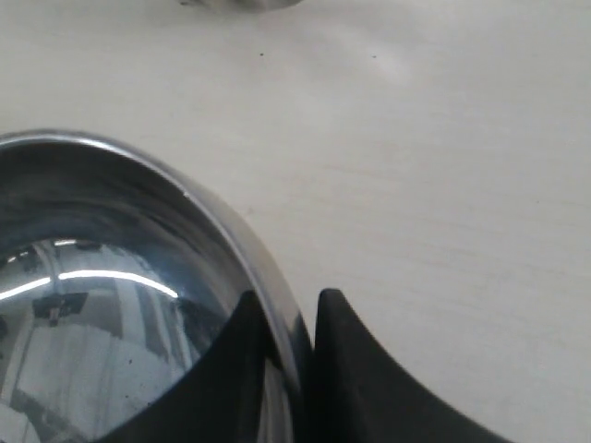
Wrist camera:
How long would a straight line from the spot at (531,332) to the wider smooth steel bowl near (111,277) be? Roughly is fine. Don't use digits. Five inches
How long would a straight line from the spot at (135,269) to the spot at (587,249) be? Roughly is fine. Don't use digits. Six inches
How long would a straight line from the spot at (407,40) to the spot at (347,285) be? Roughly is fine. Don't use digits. Four inches
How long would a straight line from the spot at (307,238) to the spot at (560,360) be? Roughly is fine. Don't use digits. Three inches
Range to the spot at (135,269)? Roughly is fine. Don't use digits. Six inches
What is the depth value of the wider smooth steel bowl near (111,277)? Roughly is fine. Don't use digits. Six inches
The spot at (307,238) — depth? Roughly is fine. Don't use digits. Six inches
